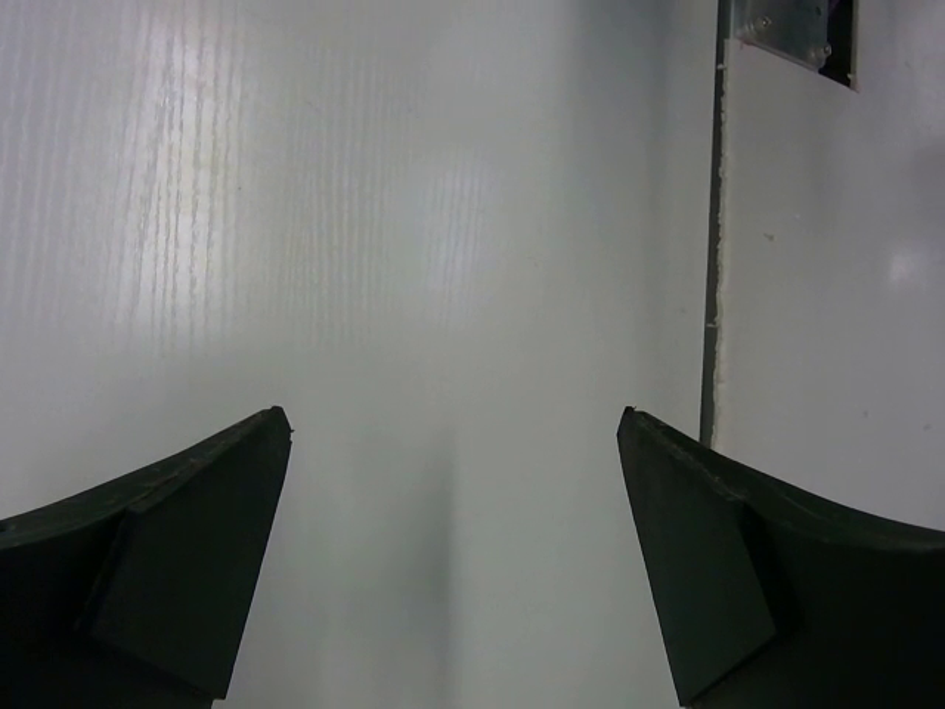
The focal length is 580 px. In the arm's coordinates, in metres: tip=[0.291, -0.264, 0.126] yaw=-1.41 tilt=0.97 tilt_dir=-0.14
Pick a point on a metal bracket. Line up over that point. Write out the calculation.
Metal bracket: pixel (789, 28)
Where the gripper would land: (357, 405)
Gap right in the image ~ 0.284 m
Gap up in the image ~ 0.242 m
Image right, in the arm's axes = (cos(yaw), sin(yaw)) = (cos(-1.41), sin(-1.41)) = (0.160, -0.987)
Image up, in the arm's axes = (-sin(yaw), cos(yaw)) = (0.987, 0.160)
Move = gap right * image right + gap up * image up = 0.284 * (0.160, -0.987) + 0.242 * (0.987, 0.160) = (0.284, -0.242) m
New position = tip + move = (0.291, -0.264) + (0.284, -0.242) = (0.575, -0.506) m
Distance to move = sqrt(0.284**2 + (-0.242)**2) = 0.373 m
Already lined up (within 0.02 m)? 0.373 >= 0.02, so no
